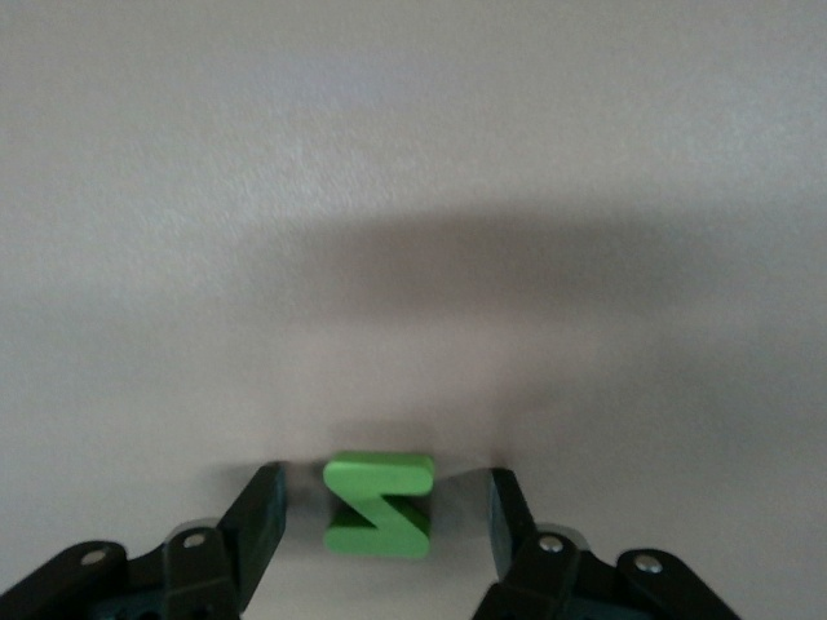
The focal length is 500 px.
> Seen from my wrist camera, is the green Z-shaped letter at column 379, row 504 above or below my line, and how far?
up by 0.9 cm
